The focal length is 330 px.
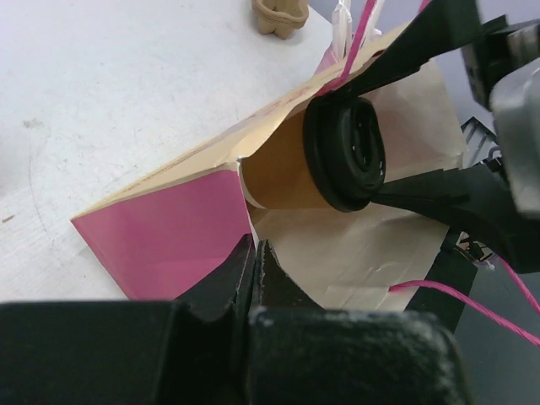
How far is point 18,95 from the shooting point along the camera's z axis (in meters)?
0.420

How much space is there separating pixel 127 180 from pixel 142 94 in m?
0.148

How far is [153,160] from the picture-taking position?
44.0 centimetres

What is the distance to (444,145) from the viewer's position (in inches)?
9.41

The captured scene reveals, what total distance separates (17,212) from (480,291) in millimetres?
646

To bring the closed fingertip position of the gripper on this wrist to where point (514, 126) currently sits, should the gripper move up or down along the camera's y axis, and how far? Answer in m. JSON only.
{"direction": "up", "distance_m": 0.037}

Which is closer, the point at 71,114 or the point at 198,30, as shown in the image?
the point at 71,114

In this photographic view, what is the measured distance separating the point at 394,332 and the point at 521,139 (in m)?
0.076

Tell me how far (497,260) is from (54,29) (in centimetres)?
79.6

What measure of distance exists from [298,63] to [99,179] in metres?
0.423

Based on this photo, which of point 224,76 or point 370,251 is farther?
point 224,76

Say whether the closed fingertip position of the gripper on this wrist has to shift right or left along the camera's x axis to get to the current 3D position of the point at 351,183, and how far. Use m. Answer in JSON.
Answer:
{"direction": "right", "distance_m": 0.060}

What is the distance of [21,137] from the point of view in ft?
1.302

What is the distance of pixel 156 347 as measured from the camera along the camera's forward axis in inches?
1.25

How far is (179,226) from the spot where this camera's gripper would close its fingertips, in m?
0.040

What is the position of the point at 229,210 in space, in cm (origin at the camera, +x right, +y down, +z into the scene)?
(-1.5, 0.2, 13.1)

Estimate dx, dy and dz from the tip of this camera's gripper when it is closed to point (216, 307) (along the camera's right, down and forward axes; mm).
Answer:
(-6, 5, -77)

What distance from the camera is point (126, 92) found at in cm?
47.7

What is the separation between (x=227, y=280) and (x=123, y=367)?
0.064 meters

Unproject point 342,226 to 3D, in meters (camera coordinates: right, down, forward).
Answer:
(0.059, 0.016, 0.265)

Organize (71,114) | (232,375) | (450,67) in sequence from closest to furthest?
(232,375)
(71,114)
(450,67)

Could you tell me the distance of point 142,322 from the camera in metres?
0.032

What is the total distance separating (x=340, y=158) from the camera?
8.31 inches

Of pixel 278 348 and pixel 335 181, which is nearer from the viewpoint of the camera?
pixel 278 348

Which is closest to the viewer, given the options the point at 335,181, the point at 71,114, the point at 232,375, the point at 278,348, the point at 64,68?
the point at 278,348

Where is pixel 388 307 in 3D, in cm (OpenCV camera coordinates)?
(7.5, 6.3, 20.6)

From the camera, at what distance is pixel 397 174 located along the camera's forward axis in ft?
0.851
